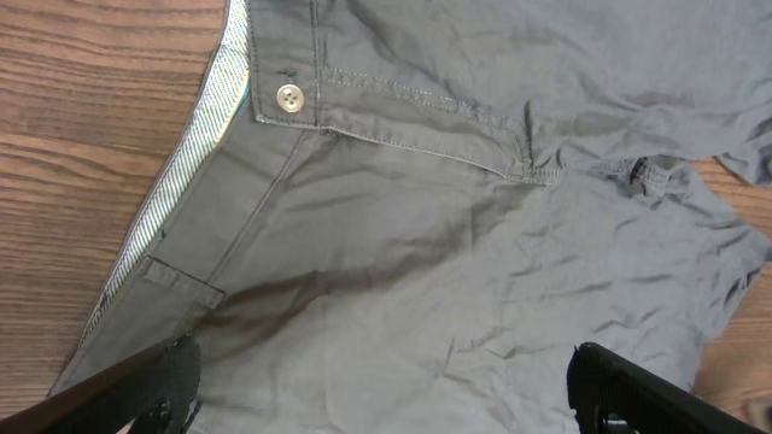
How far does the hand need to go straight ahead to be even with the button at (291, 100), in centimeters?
I'd say 16.6 cm.
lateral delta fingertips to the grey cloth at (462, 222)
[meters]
Looks like 0.053 m to the right.
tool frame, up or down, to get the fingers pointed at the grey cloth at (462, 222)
It's down.
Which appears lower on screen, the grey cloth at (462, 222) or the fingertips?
In the shot, the fingertips appear lower than the grey cloth at (462, 222).
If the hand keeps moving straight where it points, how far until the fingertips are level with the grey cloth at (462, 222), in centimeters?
Approximately 17.6 cm.
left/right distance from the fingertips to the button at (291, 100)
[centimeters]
Roughly 5.6 cm to the left.
